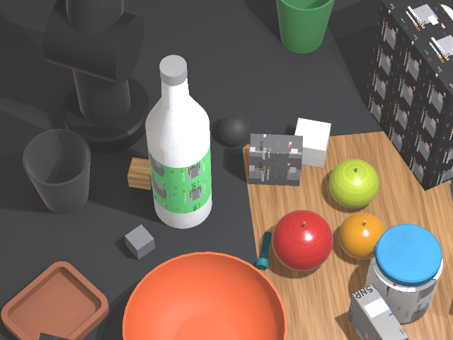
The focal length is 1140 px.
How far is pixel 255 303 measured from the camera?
1.405 metres

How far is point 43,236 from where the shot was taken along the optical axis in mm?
1482

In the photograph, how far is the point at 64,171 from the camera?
1.518 meters

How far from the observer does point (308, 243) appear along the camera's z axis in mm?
1398

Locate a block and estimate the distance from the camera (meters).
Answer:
(139, 173), 1.496 meters

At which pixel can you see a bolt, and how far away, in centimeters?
(264, 252), 145.3 centimeters

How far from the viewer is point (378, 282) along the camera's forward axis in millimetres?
1353

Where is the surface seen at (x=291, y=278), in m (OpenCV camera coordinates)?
(0.082, 0.137, 1.448)

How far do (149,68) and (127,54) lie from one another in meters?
0.213

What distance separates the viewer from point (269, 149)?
1.455 meters

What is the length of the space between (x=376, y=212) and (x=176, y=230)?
263 millimetres

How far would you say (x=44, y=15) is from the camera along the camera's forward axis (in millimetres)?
1676

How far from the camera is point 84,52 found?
138.9cm

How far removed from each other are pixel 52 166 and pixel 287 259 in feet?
1.112

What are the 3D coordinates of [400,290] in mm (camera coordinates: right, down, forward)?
(204, 140, 1333)

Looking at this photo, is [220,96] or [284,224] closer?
[284,224]

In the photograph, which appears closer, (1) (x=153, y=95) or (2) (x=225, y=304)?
(2) (x=225, y=304)

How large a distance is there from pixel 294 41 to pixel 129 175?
1.031ft
